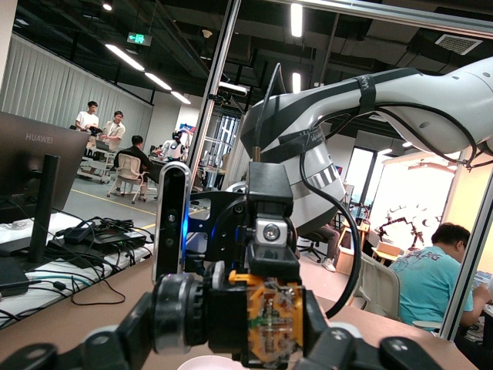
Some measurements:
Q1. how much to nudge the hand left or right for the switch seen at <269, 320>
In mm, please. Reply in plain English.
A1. The side-to-side move that centers the gripper on the switch seen at <269, 320> is 20 mm right.

